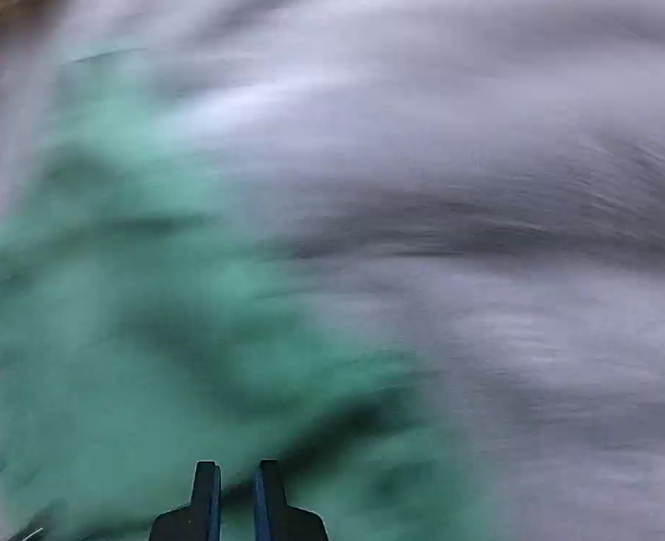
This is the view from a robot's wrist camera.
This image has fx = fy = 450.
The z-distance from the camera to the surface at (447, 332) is 4.3 in.
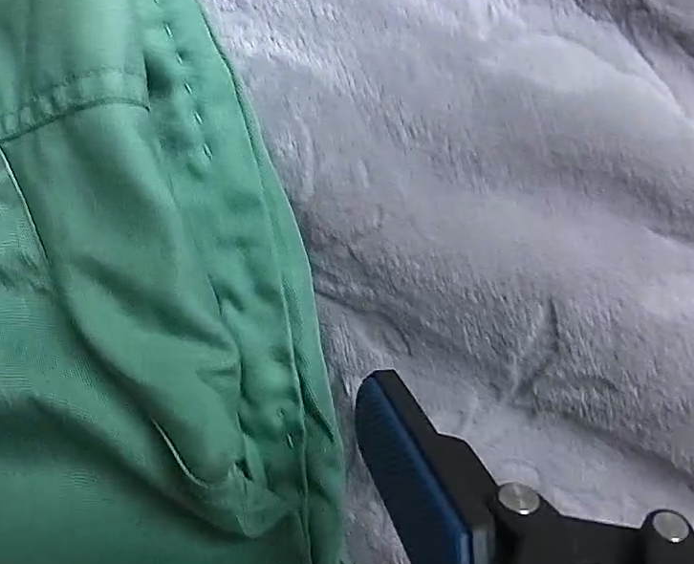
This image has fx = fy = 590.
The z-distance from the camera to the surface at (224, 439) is 5.6 in.
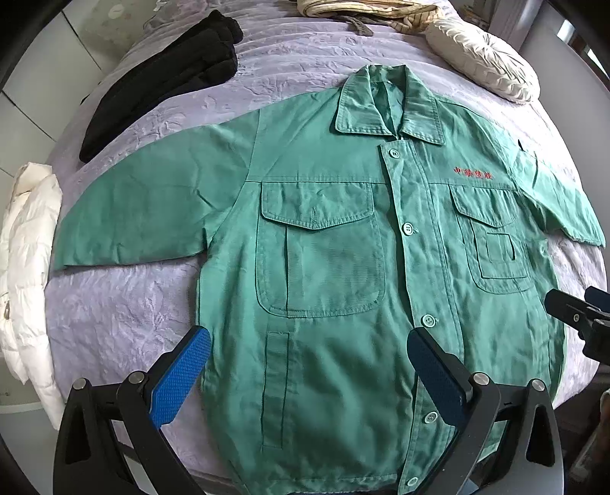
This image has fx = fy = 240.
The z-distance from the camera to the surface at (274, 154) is 11.0 in.
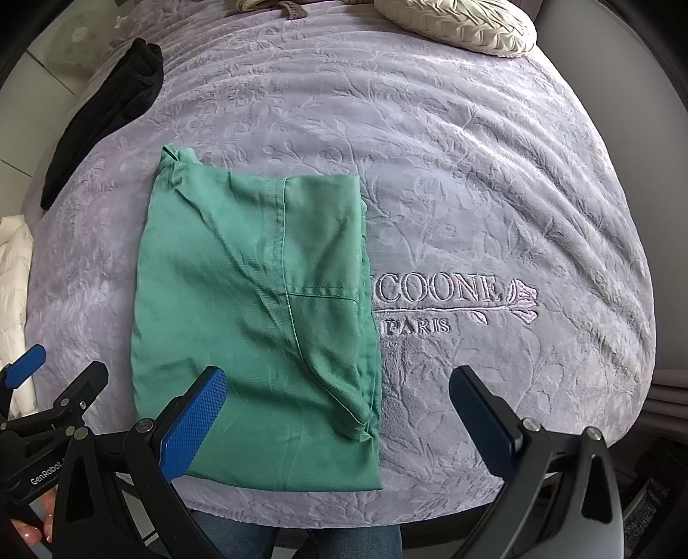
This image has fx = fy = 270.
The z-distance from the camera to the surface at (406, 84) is 10.6 in.
